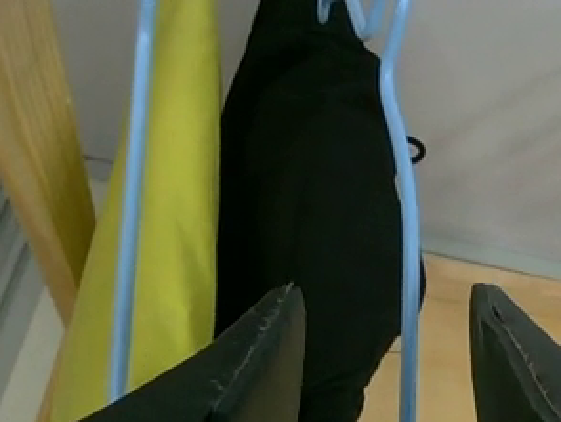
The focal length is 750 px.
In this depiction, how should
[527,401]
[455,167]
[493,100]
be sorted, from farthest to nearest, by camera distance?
[455,167], [493,100], [527,401]

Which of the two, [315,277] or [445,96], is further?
[445,96]

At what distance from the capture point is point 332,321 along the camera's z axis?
0.955 ft

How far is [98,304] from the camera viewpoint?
27.6 cm

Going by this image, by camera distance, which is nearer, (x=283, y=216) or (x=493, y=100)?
(x=283, y=216)

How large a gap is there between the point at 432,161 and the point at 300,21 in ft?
0.987

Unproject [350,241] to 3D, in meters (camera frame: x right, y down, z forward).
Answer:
(0.030, 0.013, 0.312)

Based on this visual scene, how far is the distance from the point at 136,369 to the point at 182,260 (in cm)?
4.9

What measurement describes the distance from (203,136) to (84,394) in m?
0.125

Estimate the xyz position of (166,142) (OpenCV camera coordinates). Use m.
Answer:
(-0.046, -0.029, 0.318)

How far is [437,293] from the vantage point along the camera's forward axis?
0.680 m

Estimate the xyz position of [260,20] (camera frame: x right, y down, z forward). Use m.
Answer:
(-0.010, -0.100, 0.396)

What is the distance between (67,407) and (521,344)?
19.0cm

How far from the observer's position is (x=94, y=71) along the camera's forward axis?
62.7 centimetres

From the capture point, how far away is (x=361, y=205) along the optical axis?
1.063ft

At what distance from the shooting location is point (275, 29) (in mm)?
381

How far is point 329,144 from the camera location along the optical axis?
0.334 metres

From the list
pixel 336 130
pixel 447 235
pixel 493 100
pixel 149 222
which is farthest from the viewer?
pixel 447 235

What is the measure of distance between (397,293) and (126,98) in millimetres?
402

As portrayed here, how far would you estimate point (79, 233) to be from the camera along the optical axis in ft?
1.305

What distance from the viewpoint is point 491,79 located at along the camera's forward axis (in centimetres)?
54.7

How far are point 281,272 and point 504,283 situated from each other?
0.419 meters
